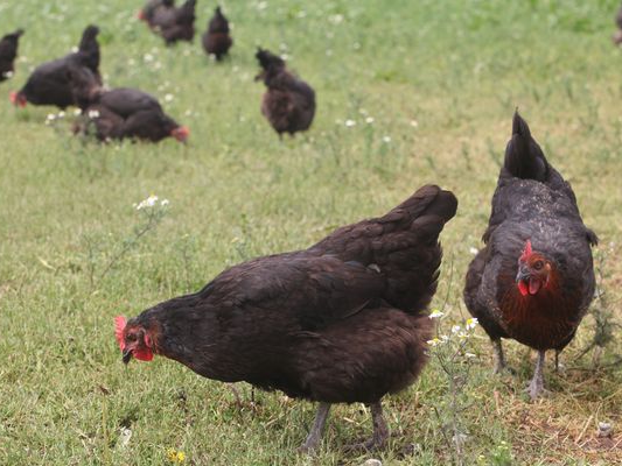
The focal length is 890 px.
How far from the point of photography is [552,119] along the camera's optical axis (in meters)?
10.2

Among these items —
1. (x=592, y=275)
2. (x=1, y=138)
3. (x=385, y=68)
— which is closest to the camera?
(x=592, y=275)

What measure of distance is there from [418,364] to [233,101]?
7.56m

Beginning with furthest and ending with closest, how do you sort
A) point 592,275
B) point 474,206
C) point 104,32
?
point 104,32 > point 474,206 > point 592,275

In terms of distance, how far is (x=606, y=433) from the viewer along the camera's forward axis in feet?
14.3

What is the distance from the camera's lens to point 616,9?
51.3 ft

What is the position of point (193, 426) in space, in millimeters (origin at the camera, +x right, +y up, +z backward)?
(-556, -916, -4206)

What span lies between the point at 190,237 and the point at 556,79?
23.6ft

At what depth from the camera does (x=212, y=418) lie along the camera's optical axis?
4.30 metres

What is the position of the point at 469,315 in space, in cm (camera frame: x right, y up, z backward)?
(99, -51, -556)

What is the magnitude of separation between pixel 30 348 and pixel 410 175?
4698 mm

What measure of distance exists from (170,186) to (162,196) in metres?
0.30

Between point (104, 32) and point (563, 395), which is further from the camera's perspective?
point (104, 32)

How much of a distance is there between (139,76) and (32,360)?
7.93 meters

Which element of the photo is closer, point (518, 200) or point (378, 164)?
point (518, 200)

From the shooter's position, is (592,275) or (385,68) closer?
(592,275)

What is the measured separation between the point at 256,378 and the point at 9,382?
1420 millimetres

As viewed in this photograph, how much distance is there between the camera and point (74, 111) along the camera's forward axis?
11.1 m

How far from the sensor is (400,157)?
29.7ft

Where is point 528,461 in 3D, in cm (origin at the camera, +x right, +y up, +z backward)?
(97, -103, -401)

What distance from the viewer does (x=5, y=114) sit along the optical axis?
34.4 feet

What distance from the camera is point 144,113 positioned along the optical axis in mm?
9343

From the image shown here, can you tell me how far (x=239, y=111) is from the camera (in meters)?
10.6
